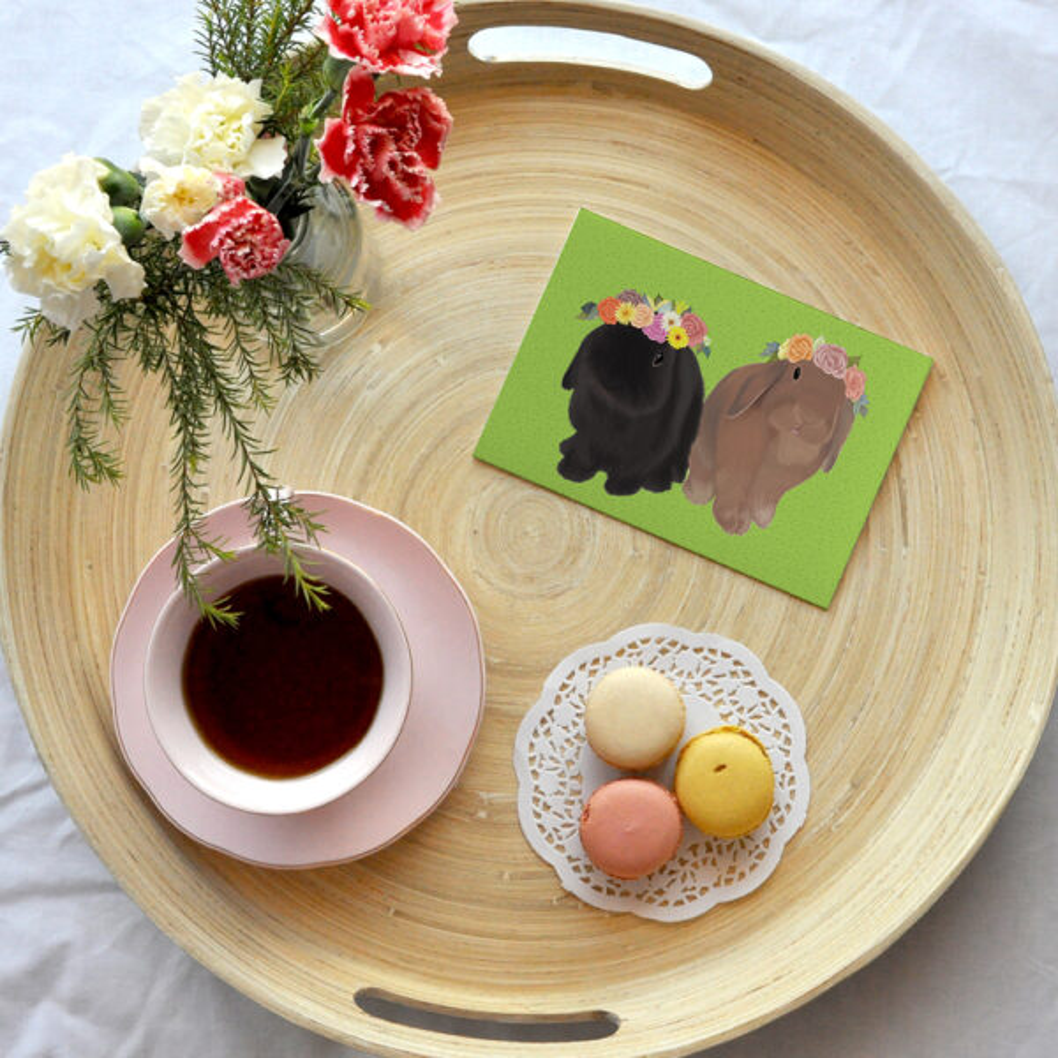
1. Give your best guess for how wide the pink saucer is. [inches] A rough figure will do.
6 inches.
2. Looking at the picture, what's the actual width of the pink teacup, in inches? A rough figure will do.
4 inches.
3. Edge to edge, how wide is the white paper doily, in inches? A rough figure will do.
5 inches.
